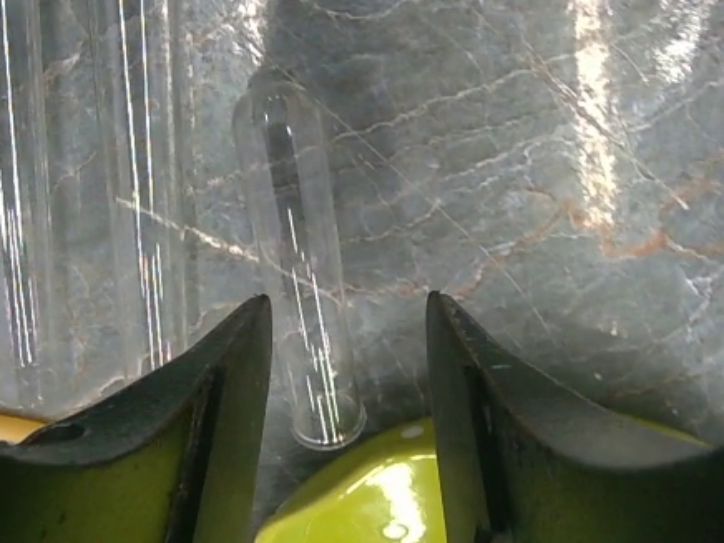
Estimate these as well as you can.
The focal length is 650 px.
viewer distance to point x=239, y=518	4 inches
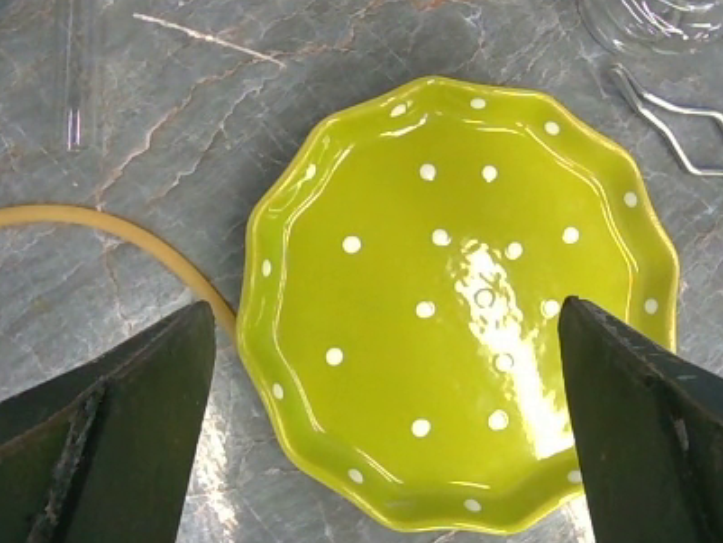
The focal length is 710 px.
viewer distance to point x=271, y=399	11 inches
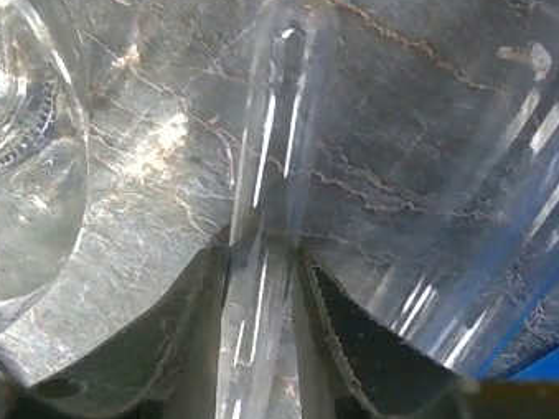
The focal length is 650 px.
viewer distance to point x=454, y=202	6 inches
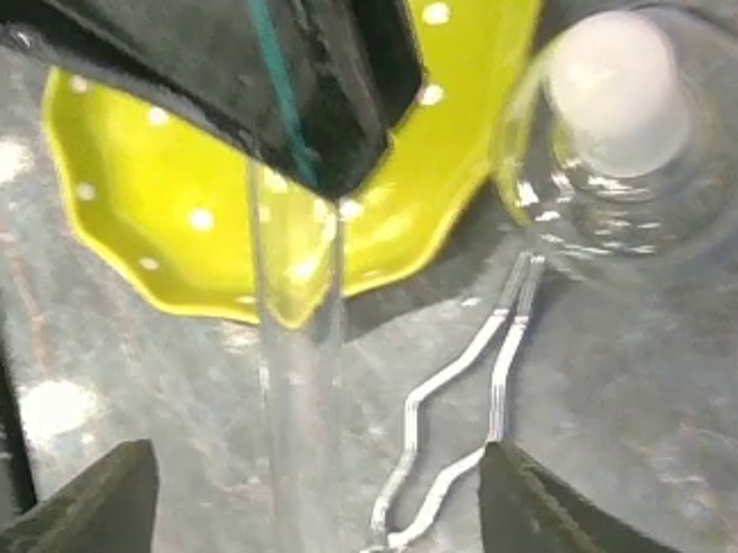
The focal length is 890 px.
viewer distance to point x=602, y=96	8 inches
